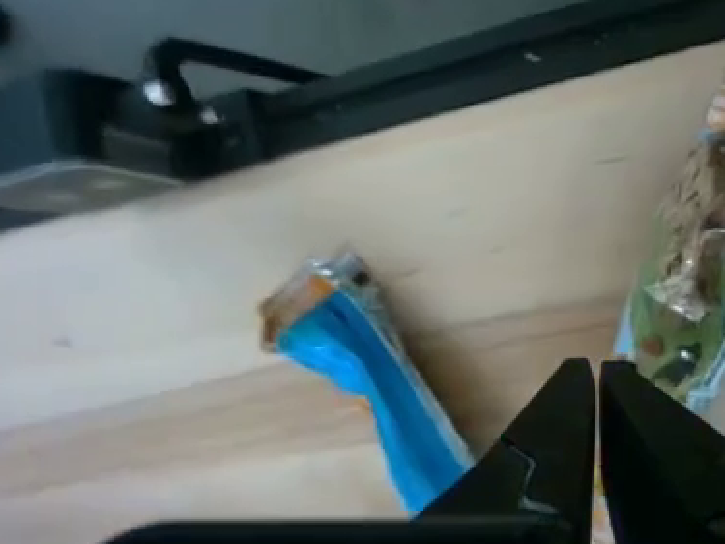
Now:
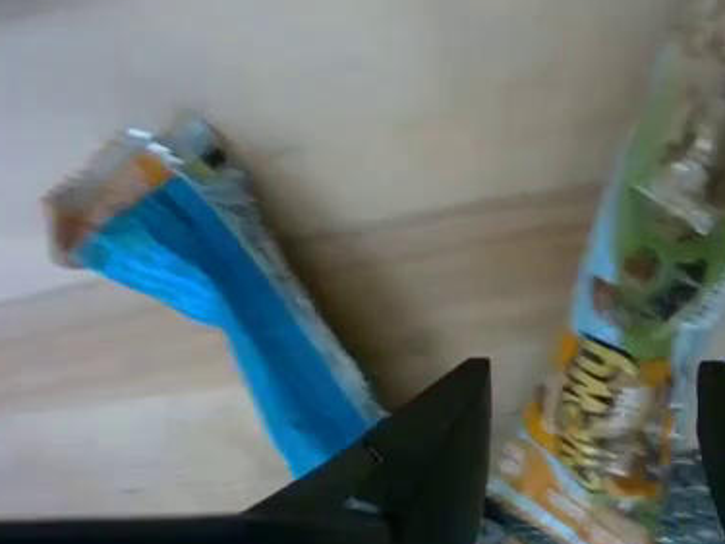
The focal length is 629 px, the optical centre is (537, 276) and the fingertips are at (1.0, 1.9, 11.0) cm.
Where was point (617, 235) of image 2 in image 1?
[635, 326]
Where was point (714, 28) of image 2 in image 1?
[694, 186]
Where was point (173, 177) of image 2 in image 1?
[335, 291]
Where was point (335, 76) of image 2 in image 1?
[443, 221]
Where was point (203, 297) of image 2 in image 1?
[354, 373]
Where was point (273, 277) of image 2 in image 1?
[399, 360]
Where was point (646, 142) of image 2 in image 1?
[652, 261]
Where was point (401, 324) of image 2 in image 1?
[483, 397]
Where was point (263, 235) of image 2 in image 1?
[392, 330]
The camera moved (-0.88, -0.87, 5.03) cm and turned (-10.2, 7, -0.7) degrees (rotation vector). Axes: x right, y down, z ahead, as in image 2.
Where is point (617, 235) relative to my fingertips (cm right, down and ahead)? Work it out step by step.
Match in image 1: (635, 326)
Lens distortion: small
Without the rotation = (635, 326) rotated by (10.2, -7, 0.7) degrees = (557, 214)
Shift in x = 557 - 617 = -60 px
Pixels from centre = 557 - 537 = 20 px
Depth = (focal length * move right - pixels from centre * move ahead) / shift = (629 * (-0.88) - 20 * 5.03) / (-60) = (-553.52 - 100.6) / (-60) = -654.12 / (-60) = 10.9 cm
Right of the camera = (x - centre x) * depth / focal length = (617 - 537) * 10.9 / 629 = 1.4 cm
Down from the camera = (y - centre y) * depth / focal length = (235 - 276) * 10.9 / 629 = -0.7 cm
Offset = (right, down, depth) - fingertips = (1.4, -0.7, 10.9) - (1.0, 1.9, 11.0) = (0.4, -2.6, -0.1) cm
If I closed now, would that point be between the fingertips? no
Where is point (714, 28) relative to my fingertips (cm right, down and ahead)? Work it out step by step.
Match in image 1: (694, 186)
Lens distortion: small
Without the rotation = (694, 186) rotated by (10.2, -7, 0.7) degrees = (621, 72)
Shift in x = 621 - 714 = -93 px
Pixels from centre = 621 - 537 = 84 px
Depth = (focal length * move right - pixels from centre * move ahead) / shift = (629 * (-0.88) - 84 * 5.03) / (-93) = (-553.52 - 422.52) / (-93) = -976.04 / (-93) = 10.5 cm
Right of the camera = (x - centre x) * depth / focal length = (714 - 537) * 10.5 / 629 = 3.0 cm
Down from the camera = (y - centre y) * depth / focal length = (28 - 276) * 10.5 / 629 = -4.1 cm
Offset = (right, down, depth) - fingertips = (3.0, -4.1, 10.5) - (1.0, 1.9, 11.0) = (2.0, -6.0, -0.5) cm
If I closed now, would that point be between the fingertips? no
